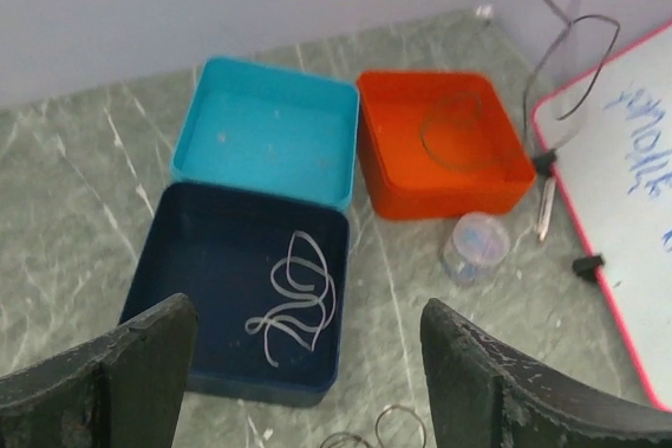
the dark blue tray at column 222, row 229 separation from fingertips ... 400 millimeters.
